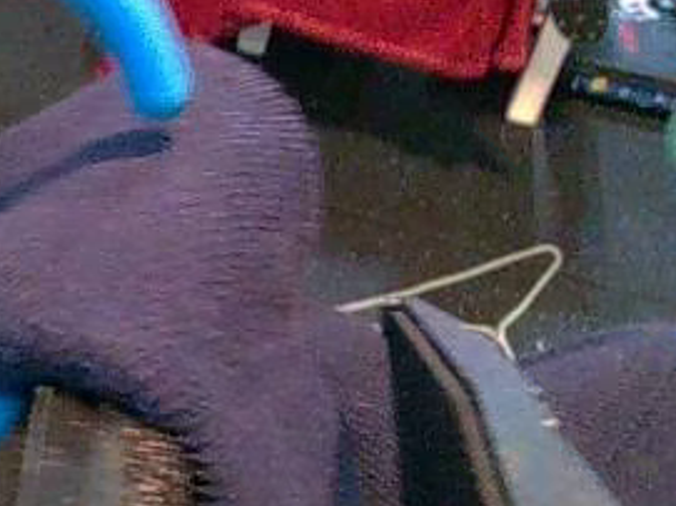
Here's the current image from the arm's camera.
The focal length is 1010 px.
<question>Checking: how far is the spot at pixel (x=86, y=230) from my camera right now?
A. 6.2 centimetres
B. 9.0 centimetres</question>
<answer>B</answer>
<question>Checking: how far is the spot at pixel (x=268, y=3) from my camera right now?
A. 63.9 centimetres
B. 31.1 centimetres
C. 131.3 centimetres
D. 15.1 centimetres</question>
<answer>C</answer>
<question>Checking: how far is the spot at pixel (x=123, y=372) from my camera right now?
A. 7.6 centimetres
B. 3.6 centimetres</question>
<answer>A</answer>
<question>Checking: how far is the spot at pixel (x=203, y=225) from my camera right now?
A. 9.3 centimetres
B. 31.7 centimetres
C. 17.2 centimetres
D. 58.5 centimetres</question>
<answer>A</answer>
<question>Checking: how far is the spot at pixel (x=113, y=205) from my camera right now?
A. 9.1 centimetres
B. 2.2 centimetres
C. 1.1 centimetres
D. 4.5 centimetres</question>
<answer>A</answer>
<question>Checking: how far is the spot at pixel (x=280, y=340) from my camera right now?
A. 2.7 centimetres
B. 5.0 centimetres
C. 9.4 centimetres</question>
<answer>C</answer>
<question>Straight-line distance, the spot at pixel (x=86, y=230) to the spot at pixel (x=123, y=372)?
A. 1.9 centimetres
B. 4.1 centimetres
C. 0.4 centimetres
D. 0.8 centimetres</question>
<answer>A</answer>
